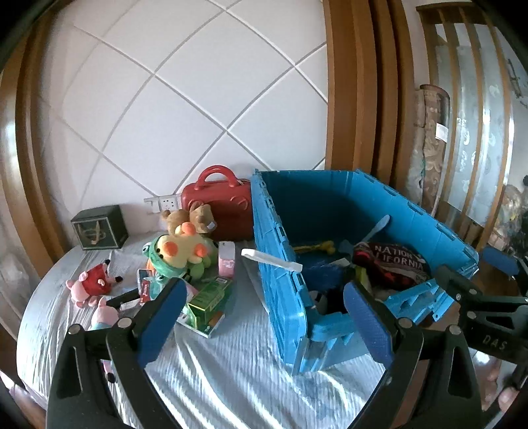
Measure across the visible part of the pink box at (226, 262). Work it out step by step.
True span ≈ 11.0 cm
Edges: (226, 277), (227, 241)
Span in pixels = √((227 − 226)² + (277 − 241)²) = 36 px
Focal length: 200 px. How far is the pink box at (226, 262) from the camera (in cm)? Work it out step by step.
Depth = focal length × true span / span in pixels = 200 × 11.0 / 36 = 61.1 cm
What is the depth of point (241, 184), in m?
0.746
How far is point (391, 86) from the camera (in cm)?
62.2
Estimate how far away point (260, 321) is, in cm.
49.8
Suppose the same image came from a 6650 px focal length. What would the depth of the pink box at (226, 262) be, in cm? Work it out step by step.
Depth = focal length × true span / span in pixels = 6650 × 11.0 / 36 = 2031.9 cm
